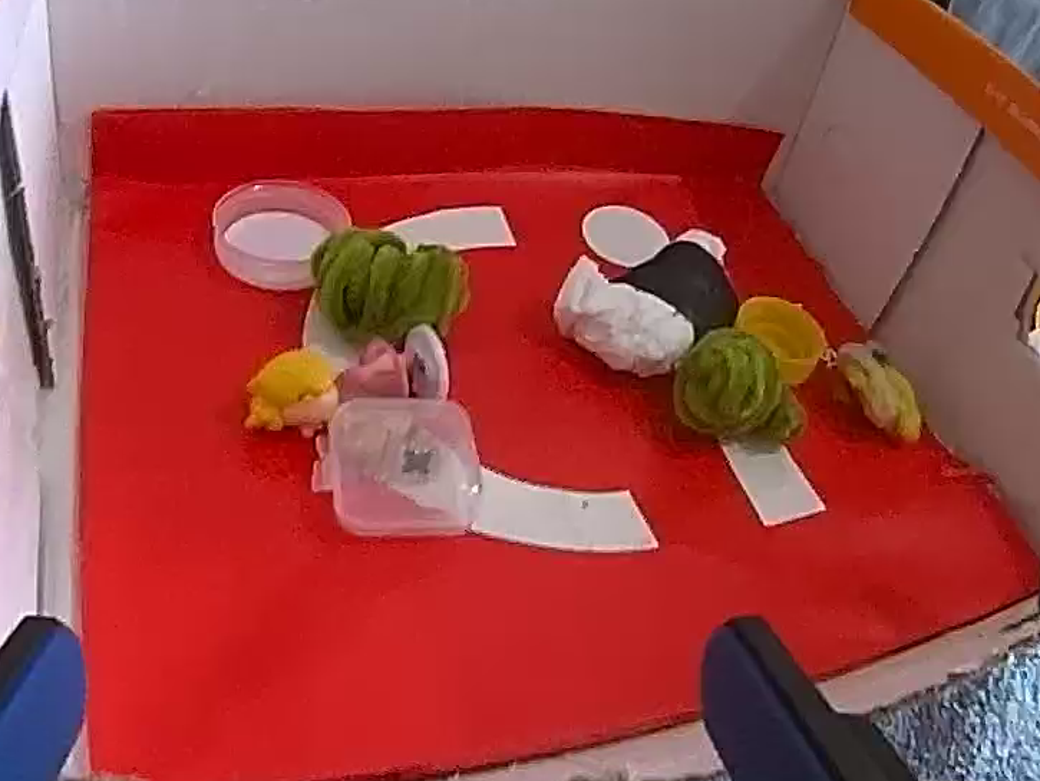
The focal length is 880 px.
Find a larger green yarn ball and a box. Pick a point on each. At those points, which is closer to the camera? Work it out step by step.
Larger green yarn ball: pixel (377, 290), depth: about 22.6 cm
Box: pixel (928, 172), depth: about 24.9 cm
Compare the depths: 22.6 < 24.9
Closer: larger green yarn ball
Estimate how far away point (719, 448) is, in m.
0.235
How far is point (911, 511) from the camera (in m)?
0.221
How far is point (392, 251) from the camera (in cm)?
23.1
